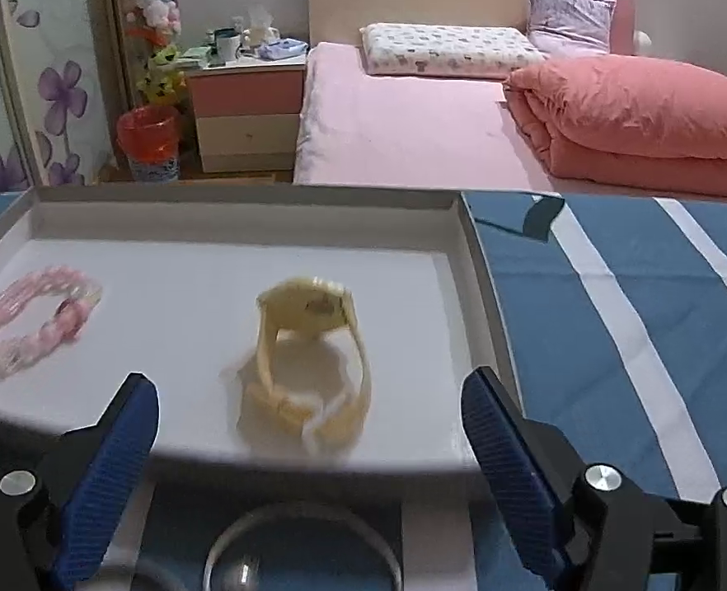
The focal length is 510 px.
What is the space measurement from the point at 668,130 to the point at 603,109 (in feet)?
0.56

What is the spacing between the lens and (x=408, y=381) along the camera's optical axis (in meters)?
0.25

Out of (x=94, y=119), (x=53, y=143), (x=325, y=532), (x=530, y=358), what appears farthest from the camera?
(x=94, y=119)

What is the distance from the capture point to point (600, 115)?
966 millimetres

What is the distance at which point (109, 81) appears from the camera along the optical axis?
72.97 inches

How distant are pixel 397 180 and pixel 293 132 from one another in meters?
0.97

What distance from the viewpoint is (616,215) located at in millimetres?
383

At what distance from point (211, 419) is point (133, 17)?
204.6 centimetres

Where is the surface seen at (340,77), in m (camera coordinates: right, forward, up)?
(-0.068, 1.579, 0.717)

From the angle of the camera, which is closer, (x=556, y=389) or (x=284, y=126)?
(x=556, y=389)

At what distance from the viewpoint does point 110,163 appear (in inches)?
77.00

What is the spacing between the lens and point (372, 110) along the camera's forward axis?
1.36 metres

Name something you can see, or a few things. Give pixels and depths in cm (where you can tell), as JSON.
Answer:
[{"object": "yellow watch", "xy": [307, 370], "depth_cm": 25.2}, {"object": "clear bangle", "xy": [302, 588]}, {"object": "white tray", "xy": [228, 225], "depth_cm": 33.6}, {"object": "bed", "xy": [436, 122], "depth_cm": 130.9}, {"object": "pink bead bracelet", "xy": [32, 321]}, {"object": "nightstand", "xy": [242, 111], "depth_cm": 182.1}]

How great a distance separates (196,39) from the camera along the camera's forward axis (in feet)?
6.29

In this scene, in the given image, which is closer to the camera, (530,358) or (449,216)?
(530,358)

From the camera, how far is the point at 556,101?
41.18 inches

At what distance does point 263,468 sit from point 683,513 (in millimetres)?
141

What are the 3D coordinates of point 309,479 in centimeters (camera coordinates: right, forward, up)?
(-1.9, 17.9, -6.8)
